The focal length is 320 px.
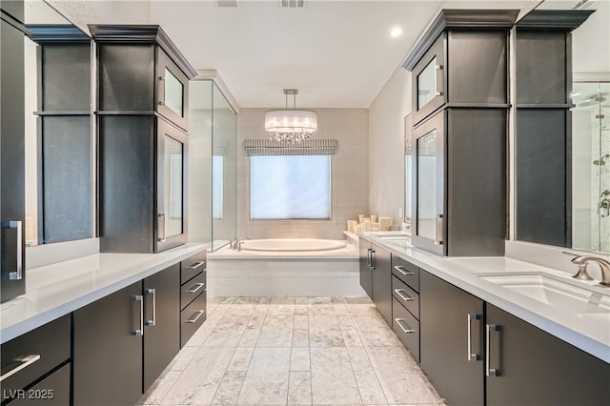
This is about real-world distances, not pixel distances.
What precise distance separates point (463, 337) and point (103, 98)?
2405 mm

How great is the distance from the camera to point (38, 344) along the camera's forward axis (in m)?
0.95

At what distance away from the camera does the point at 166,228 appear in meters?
2.22

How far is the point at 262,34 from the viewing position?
10.2ft

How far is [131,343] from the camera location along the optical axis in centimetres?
147

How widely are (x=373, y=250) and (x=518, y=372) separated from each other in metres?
2.02

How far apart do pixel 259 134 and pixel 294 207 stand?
1367mm

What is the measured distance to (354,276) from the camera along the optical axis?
3.89 m

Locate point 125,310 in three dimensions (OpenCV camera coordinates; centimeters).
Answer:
(-79, 47, 143)

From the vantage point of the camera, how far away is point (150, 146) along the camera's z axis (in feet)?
6.72

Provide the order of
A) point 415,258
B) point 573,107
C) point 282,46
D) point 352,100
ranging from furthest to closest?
point 352,100, point 282,46, point 415,258, point 573,107

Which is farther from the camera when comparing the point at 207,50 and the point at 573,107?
the point at 207,50

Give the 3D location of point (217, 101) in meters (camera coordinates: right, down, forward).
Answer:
(-1.16, -1.35, 4.32)

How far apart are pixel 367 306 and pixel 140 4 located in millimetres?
3532

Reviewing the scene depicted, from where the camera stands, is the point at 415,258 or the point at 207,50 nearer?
the point at 415,258

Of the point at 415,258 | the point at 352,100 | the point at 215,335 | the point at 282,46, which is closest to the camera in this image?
the point at 415,258

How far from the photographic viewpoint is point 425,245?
7.20ft

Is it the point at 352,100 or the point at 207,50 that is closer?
the point at 207,50

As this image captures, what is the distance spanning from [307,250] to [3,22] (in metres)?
3.56

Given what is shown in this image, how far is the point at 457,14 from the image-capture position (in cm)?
184

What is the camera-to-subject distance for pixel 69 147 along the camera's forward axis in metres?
1.90

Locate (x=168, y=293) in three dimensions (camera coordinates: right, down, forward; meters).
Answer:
(-0.78, 0.51, 1.85)

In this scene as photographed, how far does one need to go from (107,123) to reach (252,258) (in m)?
2.24
